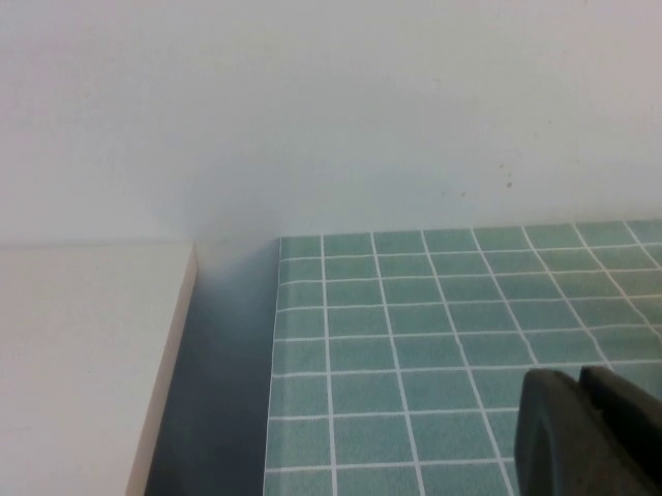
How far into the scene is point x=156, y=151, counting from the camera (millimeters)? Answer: 598 mm
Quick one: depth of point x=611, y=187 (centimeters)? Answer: 63.0 cm
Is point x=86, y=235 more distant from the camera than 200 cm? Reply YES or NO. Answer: NO
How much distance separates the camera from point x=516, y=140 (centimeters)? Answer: 60.1 cm
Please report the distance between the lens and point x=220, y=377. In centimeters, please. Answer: 75.1 cm
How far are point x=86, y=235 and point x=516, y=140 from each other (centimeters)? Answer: 44.1 cm
